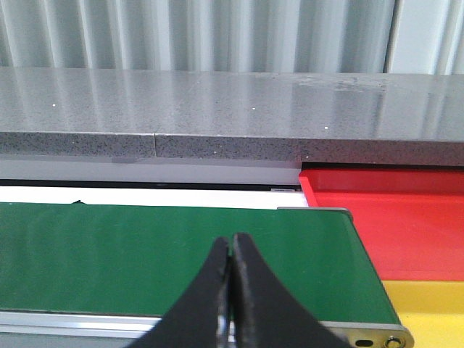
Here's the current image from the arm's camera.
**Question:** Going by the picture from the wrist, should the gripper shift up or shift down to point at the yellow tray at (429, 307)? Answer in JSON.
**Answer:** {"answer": "down"}

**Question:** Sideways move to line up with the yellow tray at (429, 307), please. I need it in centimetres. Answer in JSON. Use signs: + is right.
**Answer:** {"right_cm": 18.1}

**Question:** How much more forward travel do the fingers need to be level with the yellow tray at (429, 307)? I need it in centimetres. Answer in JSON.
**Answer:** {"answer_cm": 17.0}

